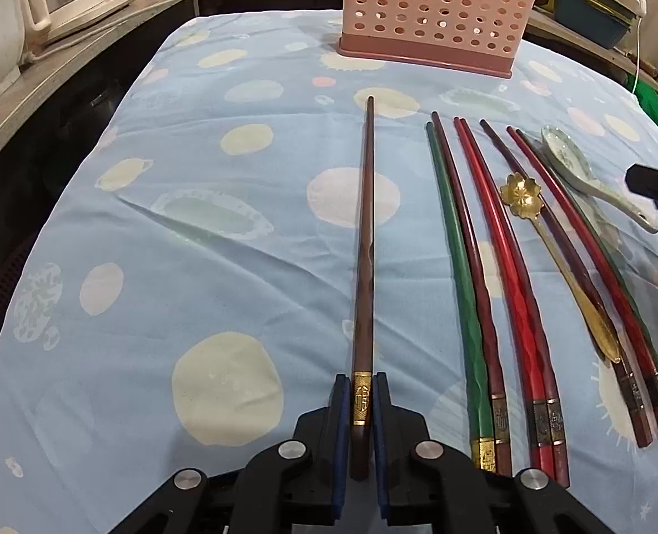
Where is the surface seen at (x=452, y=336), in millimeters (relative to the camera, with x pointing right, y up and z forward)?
(51, -28, 133)

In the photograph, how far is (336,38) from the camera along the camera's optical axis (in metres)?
0.321

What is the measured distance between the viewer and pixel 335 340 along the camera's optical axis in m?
0.132

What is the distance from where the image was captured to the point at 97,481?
9.7cm

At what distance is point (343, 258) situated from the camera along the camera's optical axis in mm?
154

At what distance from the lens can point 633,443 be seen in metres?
0.096

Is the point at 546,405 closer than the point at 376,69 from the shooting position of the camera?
Yes

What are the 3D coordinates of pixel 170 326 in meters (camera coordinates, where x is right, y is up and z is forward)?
(-0.069, -0.025, 0.136)

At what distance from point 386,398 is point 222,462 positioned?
6.5 cm

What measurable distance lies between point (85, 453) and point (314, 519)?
113 mm

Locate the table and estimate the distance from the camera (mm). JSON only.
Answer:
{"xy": [149, 247], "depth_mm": 160}

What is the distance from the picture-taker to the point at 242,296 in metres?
0.144

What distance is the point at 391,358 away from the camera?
0.128 m

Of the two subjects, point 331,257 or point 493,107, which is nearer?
point 331,257

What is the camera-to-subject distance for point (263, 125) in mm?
215

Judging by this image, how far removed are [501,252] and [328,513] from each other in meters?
0.143

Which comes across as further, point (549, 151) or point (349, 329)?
point (549, 151)

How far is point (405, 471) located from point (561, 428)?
0.282ft
